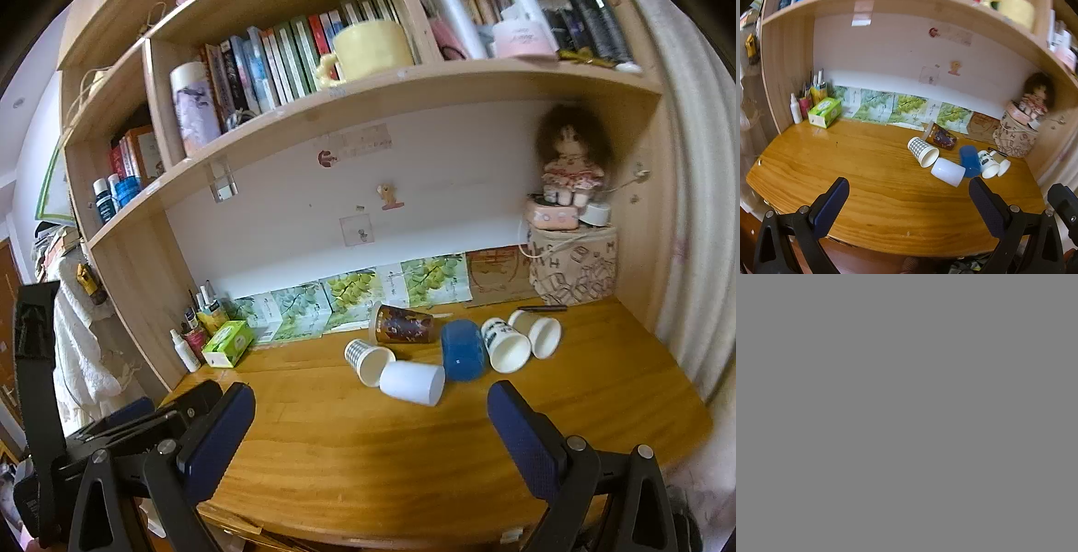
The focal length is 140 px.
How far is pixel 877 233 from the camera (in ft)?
0.850

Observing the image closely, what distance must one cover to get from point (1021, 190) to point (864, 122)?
2.287ft

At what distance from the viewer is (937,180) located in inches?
16.02

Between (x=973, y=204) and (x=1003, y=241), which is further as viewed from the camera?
(x=973, y=204)

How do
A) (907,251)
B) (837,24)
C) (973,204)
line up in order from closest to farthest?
(907,251) → (973,204) → (837,24)

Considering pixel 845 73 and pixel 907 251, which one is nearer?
pixel 907 251

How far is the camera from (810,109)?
0.510 m

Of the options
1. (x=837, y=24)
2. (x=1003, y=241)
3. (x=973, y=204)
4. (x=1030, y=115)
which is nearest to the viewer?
(x=1003, y=241)

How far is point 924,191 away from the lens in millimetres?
371

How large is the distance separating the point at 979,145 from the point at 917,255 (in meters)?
0.505

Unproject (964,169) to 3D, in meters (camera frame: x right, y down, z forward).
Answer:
(0.157, 0.091, 0.378)

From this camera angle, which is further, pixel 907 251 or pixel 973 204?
pixel 973 204

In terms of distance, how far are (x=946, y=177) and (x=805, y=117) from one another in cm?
59.9

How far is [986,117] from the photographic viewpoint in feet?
2.010

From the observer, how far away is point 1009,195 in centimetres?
38.8

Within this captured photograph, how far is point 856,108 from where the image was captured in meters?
0.630

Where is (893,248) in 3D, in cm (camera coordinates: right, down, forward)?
(-3.2, 24.1, 23.9)

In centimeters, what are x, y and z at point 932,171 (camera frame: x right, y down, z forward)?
(6.5, 9.6, 39.5)

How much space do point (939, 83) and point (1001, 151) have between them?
41.9 centimetres

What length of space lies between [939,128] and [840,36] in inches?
21.59

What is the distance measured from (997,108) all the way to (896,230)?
2.088ft

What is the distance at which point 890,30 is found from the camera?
0.425 m

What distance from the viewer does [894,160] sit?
0.438 m
